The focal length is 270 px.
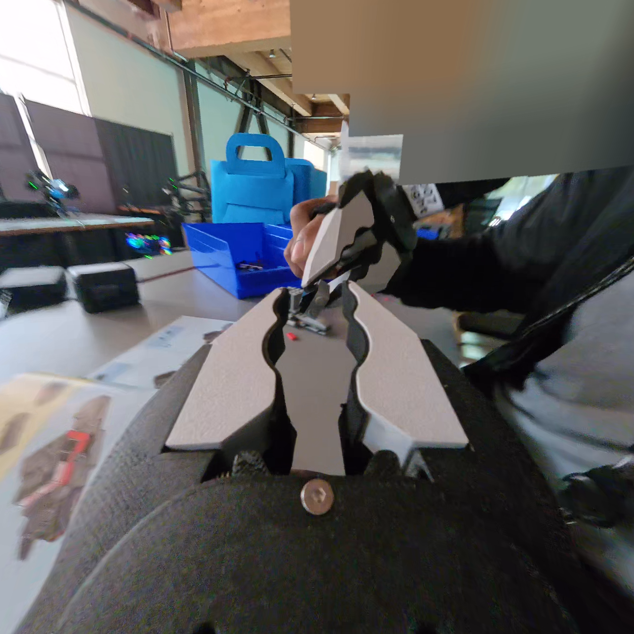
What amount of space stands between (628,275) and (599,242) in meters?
0.040

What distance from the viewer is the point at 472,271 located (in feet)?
1.213

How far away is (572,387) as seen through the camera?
23.9 centimetres

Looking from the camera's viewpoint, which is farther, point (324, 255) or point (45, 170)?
point (45, 170)

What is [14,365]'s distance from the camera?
0.272 m

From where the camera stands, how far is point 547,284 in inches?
10.99

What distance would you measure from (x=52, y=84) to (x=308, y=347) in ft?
15.733

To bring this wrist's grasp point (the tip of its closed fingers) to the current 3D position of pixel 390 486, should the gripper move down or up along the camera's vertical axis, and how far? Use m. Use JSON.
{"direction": "down", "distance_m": 0.049}

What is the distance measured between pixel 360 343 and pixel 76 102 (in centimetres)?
501.7

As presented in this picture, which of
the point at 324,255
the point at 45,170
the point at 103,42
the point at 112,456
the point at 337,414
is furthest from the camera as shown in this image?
the point at 103,42

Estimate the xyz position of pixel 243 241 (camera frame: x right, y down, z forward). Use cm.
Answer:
(-20.0, -20.4, 72.0)

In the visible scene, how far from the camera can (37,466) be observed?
15.7cm

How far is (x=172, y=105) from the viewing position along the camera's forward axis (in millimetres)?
4264

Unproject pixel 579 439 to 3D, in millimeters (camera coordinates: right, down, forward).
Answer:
(214, 100, 217)

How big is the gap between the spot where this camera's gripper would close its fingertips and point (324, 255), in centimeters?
2.6

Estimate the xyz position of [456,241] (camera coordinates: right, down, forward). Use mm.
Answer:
(197, -107, 375)

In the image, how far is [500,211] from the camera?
3674 mm

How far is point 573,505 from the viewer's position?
7.53 inches

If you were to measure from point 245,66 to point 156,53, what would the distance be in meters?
1.823

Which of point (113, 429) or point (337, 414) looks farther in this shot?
point (337, 414)

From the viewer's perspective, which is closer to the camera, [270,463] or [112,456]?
[112,456]

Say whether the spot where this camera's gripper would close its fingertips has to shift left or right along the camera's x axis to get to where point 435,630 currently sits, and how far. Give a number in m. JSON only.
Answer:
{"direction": "right", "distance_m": 0.016}

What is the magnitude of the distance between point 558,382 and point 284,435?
0.265 meters

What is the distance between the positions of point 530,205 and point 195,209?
422.1 centimetres

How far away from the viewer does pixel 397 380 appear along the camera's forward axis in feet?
0.260

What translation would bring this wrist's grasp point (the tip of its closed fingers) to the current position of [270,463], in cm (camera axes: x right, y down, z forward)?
(-3.2, 11.8, 3.2)

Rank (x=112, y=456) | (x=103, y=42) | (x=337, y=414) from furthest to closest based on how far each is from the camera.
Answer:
(x=103, y=42) > (x=337, y=414) > (x=112, y=456)
